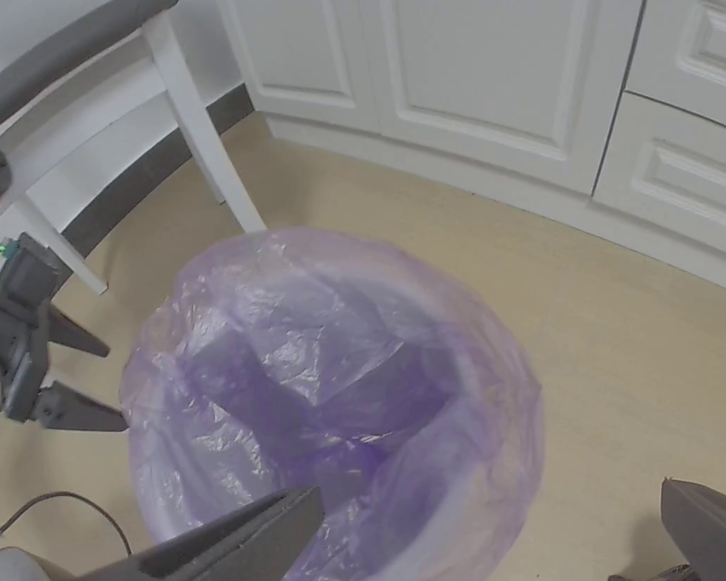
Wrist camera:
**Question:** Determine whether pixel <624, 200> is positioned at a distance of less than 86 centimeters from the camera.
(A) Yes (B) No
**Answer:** A

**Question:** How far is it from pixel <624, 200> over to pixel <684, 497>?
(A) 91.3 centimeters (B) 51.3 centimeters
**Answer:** B

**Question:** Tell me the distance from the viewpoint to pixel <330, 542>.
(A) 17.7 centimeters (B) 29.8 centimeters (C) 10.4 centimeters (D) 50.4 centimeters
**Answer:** A

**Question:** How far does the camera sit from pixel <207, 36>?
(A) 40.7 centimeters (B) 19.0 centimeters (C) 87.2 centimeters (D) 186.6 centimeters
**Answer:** C

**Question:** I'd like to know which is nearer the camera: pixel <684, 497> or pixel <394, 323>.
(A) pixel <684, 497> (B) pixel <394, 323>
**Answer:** A

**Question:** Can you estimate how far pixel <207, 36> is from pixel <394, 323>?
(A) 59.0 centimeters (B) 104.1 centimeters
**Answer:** B

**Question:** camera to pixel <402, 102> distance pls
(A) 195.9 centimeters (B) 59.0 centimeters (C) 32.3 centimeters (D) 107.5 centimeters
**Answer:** B

